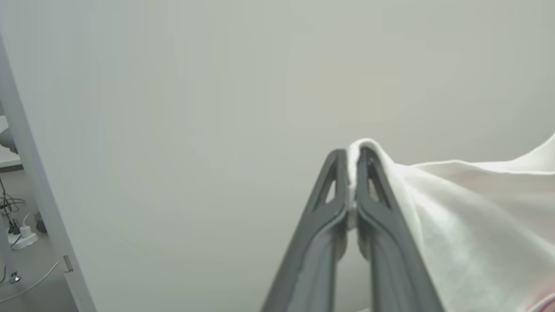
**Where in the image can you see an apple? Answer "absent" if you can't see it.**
absent

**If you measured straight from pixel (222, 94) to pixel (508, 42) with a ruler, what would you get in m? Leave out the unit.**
0.591

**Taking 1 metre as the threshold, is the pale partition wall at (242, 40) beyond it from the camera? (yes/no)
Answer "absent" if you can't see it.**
No.

